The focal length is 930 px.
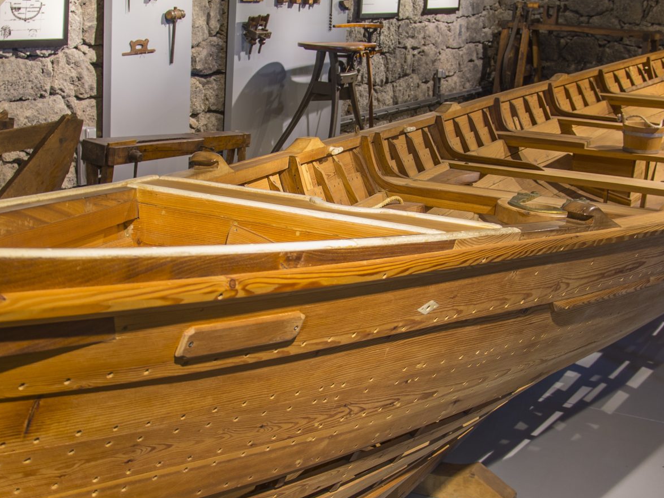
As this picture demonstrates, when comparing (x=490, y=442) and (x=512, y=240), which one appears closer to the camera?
(x=512, y=240)

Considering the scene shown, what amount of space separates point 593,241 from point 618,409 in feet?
4.94

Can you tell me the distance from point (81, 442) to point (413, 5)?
9.57 metres

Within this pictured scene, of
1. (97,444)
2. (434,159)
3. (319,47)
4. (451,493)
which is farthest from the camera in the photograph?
(319,47)

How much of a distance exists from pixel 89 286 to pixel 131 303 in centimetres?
7

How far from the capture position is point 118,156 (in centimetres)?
425

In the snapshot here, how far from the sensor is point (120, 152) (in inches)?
167

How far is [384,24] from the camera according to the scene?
32.4ft

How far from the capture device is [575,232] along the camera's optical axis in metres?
2.28

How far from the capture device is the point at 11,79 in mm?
5578

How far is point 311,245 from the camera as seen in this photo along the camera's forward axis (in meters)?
1.73

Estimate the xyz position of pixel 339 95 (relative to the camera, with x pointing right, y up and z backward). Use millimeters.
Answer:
(67, 1353, -8185)

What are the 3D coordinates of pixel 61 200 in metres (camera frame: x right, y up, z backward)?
(-0.60, 0.11, -2.05)

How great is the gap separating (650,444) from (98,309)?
250cm

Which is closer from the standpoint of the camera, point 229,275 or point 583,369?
point 229,275

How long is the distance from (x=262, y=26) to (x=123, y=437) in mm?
6365

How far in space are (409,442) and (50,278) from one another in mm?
1167

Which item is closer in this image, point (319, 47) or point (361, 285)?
point (361, 285)

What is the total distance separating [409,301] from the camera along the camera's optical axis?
6.27 ft

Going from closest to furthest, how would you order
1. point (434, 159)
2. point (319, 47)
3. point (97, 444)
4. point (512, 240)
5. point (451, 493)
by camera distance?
point (97, 444), point (512, 240), point (451, 493), point (434, 159), point (319, 47)

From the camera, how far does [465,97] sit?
1221cm

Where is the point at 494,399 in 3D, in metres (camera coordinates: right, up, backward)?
(0.44, -0.41, -2.51)

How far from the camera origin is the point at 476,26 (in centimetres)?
1241
